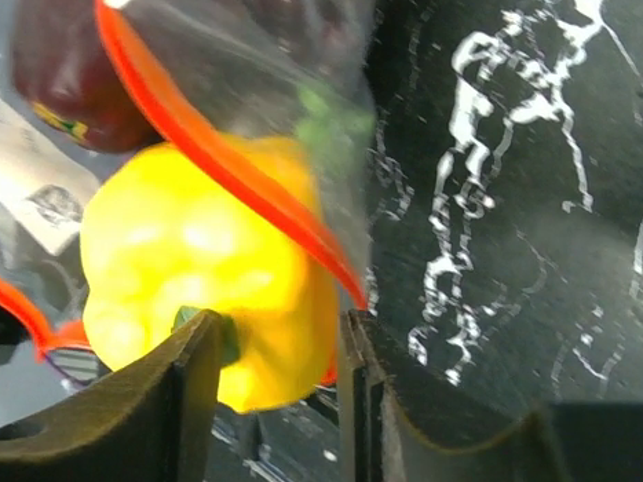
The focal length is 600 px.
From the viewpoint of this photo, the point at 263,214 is 13.7 centimetres away.
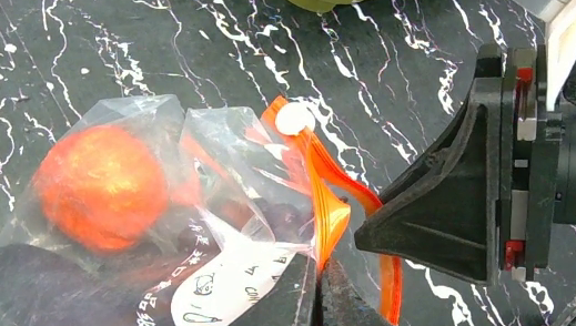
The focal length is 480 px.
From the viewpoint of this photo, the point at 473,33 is 56.4 centimetres away.
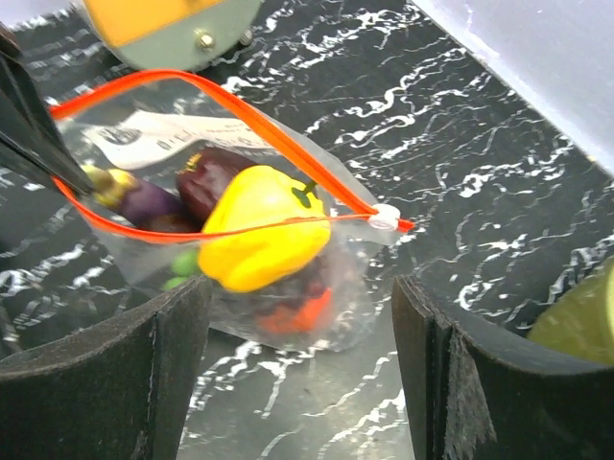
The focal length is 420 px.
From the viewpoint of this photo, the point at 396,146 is 55.0 centimetres away.
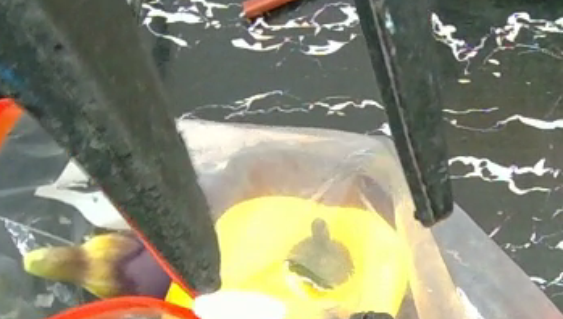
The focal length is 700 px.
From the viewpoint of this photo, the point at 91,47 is 10.7 centimetres away.
